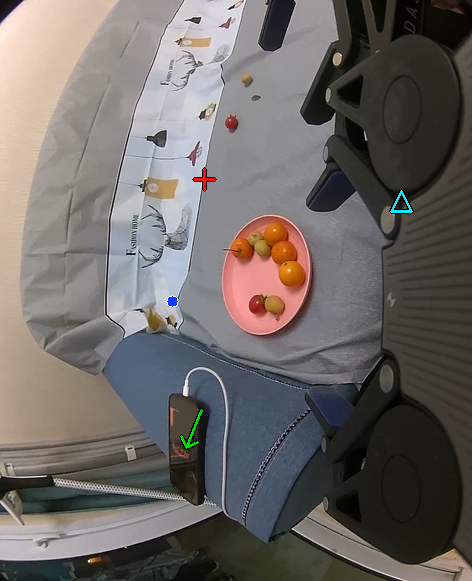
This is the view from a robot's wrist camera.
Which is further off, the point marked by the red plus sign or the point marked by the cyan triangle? point marked by the red plus sign
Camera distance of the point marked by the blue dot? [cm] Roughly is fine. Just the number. 70
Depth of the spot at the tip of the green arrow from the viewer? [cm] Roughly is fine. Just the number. 32
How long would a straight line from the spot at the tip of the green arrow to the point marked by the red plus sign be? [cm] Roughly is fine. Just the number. 59
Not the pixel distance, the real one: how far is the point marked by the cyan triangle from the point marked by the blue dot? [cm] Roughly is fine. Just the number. 68
